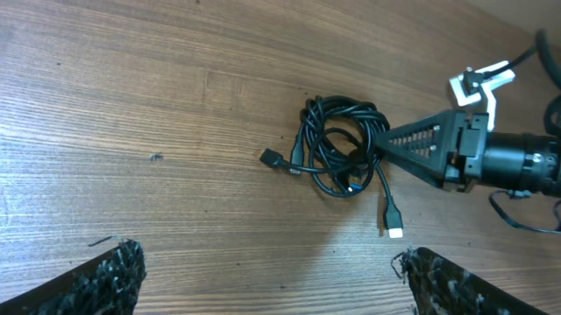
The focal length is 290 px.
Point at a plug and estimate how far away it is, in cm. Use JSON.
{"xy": [392, 215], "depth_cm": 35.1}
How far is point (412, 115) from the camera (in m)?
0.43
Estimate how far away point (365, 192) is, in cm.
35.7
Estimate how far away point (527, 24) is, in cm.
63.4
